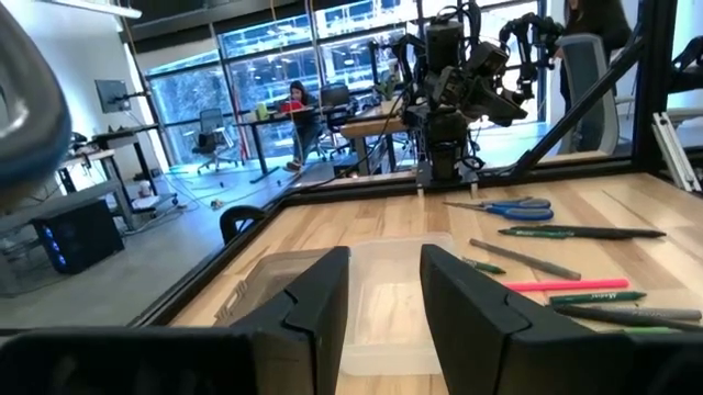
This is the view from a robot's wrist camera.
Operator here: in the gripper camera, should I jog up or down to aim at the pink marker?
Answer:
down
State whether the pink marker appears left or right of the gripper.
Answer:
right
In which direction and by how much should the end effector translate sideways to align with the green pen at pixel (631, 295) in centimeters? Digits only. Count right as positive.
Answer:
+26.5
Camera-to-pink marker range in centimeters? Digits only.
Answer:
37.5
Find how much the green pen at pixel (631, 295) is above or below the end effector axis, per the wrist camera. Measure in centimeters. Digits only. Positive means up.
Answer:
-15.2
